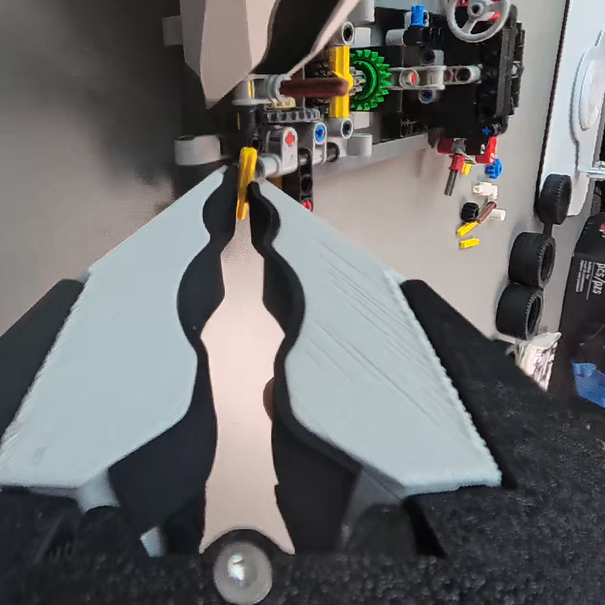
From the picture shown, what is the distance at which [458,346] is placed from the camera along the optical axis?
87 mm

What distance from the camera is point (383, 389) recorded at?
79 millimetres

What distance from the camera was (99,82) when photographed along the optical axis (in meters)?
0.136

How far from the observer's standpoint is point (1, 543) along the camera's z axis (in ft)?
0.192

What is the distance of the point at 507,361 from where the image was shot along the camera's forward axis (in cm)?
8.6

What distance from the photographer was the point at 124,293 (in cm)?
9.0

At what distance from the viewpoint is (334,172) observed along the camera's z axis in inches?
8.75

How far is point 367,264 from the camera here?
102mm

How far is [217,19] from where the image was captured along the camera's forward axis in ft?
0.344
